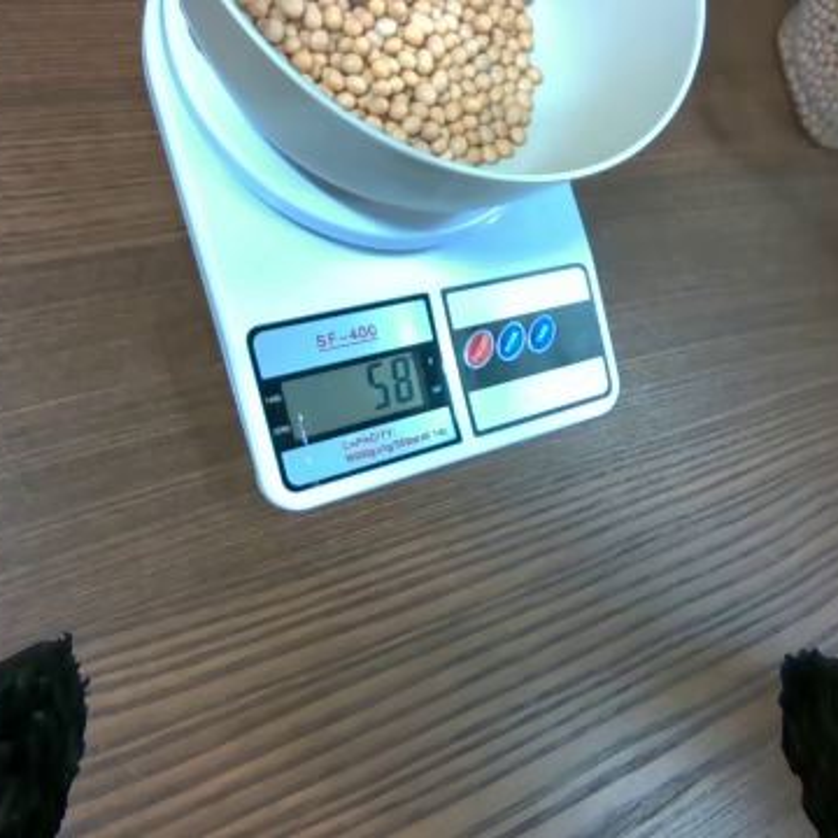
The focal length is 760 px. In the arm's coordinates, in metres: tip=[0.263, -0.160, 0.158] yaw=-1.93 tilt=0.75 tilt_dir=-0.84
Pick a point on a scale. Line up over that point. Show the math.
Scale: at (415, 329)
Where the gripper would land: (240, 610)
Offset right in the picture ≈ 0.052 m
Offset up in the picture ≈ 0.098 m
Picture right, in the arm's axes = (cos(yaw), sin(yaw)) = (cos(-1.93), sin(-1.93)) = (-0.352, -0.936)
Picture up, in the arm's axes = (-sin(yaw), cos(yaw)) = (0.936, -0.352)
Move = offset right · picture right + offset up · picture up = 0.052 · (-0.352, -0.936) + 0.098 · (0.936, -0.352) = (0.073, -0.083) m
Target = tip + move = (0.263, -0.160) + (0.073, -0.083) = (0.336, -0.243) m
Distance to move = √(0.073² + (-0.083)²) = 0.111 m
Lined up already (within 0.02 m)? 0.111 ≥ 0.02, so no
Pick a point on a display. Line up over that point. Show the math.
Display: at (368, 392)
Where the gripper would land: (240, 610)
Offset right in the picture ≈ 0.036 m
Offset up in the picture ≈ 0.074 m
Picture right, in the arm's axes = (cos(yaw), sin(yaw)) = (cos(-1.93), sin(-1.93)) = (-0.352, -0.936)
Picture up, in the arm's axes = (-sin(yaw), cos(yaw)) = (0.936, -0.352)
Move = offset right · picture right + offset up · picture up = 0.036 · (-0.352, -0.936) + 0.074 · (0.936, -0.352) = (0.057, -0.060) m
Target = tip + move = (0.263, -0.160) + (0.057, -0.060) = (0.320, -0.220) m
Distance to move = √(0.057² + (-0.060)²) = 0.083 m
Lined up already (within 0.02 m)? 0.083 ≥ 0.02, so no
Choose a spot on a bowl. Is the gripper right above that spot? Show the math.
Bowl: at (618, 50)
Where the gripper would land: (240, 610)
Offset right in the picture ≈ 0.104 m
Offset up in the picture ≈ 0.190 m
Picture right, in the arm's axes = (cos(yaw), sin(yaw)) = (cos(-1.93), sin(-1.93)) = (-0.352, -0.936)
Picture up, in the arm's axes = (-sin(yaw), cos(yaw)) = (0.936, -0.352)
Move = offset right · picture right + offset up · picture up = 0.104 · (-0.352, -0.936) + 0.190 · (0.936, -0.352) = (0.141, -0.164) m
Target = tip + move = (0.263, -0.160) + (0.141, -0.164) = (0.404, -0.324) m
Distance to move = √(0.141² + (-0.164)²) = 0.216 m
Lined up (within 0.02 m)? 0.216 ≥ 0.02, so no
